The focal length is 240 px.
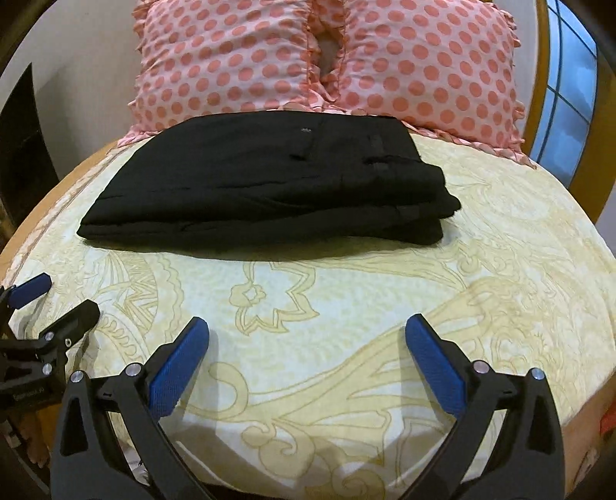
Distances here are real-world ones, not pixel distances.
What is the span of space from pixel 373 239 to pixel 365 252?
1.5 cm

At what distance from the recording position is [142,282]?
0.13m

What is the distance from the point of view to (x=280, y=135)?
0.742ft

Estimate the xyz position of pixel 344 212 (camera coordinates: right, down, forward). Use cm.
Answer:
(2.2, -2.2, 13.6)

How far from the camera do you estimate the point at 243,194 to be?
13.3cm

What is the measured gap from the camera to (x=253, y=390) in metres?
0.09

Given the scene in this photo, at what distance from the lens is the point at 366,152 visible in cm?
19.5

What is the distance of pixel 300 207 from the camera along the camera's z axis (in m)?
0.13

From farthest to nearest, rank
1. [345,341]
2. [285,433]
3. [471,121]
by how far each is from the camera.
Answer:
[471,121], [345,341], [285,433]

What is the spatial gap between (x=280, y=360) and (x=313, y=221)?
0.08 metres

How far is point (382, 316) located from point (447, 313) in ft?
0.13

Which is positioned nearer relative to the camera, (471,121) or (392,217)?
(392,217)

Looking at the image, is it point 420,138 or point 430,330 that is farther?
point 420,138

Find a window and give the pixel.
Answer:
[566,100]

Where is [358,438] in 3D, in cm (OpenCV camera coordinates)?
(2.2, 7.9, 7.5)

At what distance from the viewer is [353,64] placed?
330mm

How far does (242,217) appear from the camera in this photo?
0.14 meters

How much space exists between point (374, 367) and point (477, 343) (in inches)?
2.44
